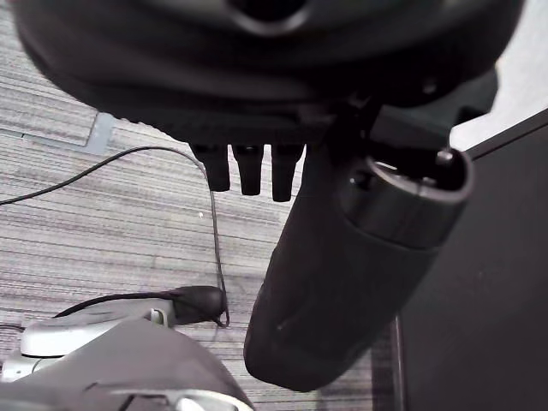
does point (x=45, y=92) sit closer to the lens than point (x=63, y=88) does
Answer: nope
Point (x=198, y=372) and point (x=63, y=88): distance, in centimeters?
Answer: 11
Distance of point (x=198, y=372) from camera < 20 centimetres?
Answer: yep
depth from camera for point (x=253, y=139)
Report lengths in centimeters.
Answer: 7
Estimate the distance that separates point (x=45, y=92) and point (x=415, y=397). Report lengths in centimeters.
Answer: 91
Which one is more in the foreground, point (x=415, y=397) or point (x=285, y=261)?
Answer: point (x=285, y=261)
